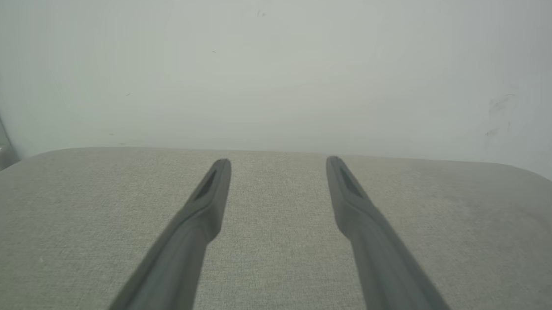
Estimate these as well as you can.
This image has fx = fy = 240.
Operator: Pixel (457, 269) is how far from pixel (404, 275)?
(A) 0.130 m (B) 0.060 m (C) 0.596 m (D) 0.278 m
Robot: D
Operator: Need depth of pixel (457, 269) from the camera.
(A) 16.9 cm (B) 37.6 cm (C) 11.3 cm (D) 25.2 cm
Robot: D
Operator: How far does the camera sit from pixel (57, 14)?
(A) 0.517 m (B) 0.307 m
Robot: A
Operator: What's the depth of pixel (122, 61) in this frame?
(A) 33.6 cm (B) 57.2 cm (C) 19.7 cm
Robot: B
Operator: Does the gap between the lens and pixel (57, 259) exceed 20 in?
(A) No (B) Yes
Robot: A
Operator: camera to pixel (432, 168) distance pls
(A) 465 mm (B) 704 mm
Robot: A
